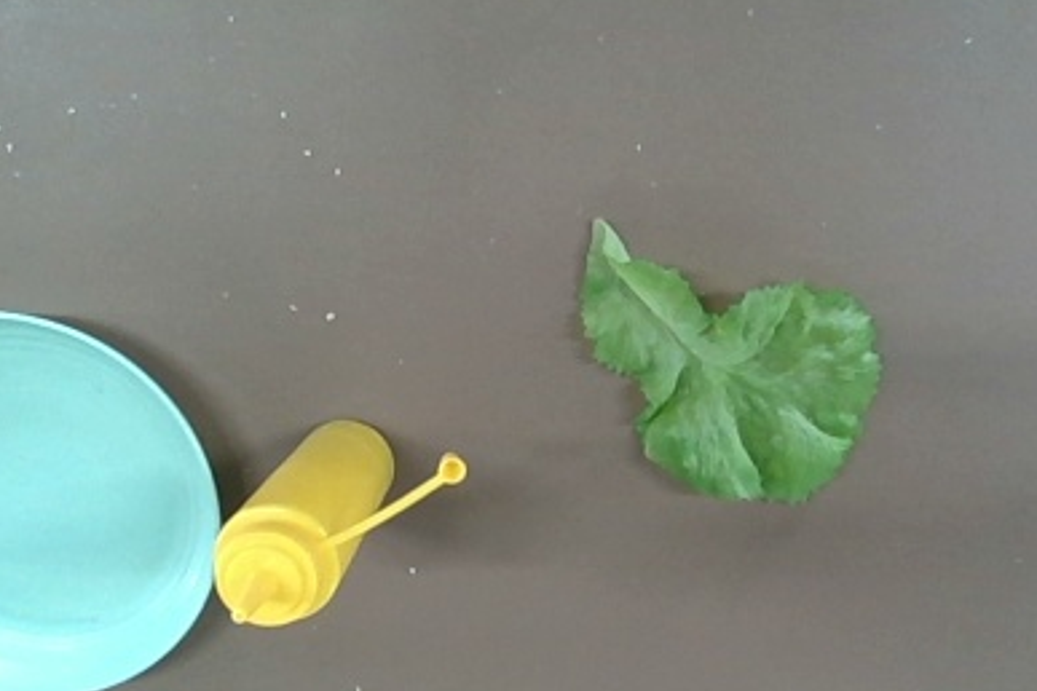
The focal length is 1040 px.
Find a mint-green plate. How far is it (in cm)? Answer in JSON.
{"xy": [14, 502], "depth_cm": 52.0}
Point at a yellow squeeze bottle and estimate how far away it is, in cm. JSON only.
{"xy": [288, 545], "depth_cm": 37.9}
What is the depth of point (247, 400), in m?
0.51
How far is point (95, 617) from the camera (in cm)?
53.6
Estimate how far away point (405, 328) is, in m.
0.51
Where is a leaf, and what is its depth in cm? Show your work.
Position in the image: (756, 389)
Opposite edges: (591, 339), (861, 419)
Size in the image = √((861 - 591)² + (419 - 339)²) = 282 px
Real size ≈ 14.2 cm
Depth = focal length · real size / size in the image = 1040 · 14.2 / 282 = 52.4 cm
